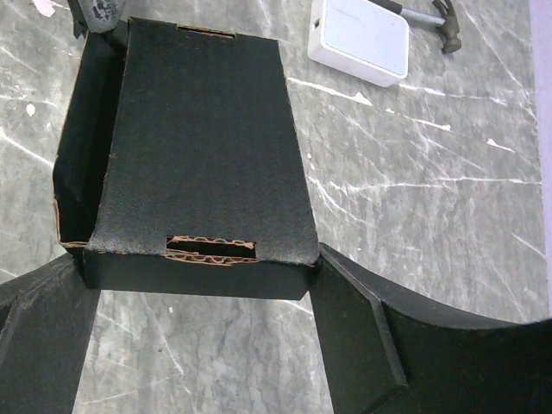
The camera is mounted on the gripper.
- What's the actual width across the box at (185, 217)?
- 4 inches
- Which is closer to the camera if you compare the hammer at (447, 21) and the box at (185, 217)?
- The box
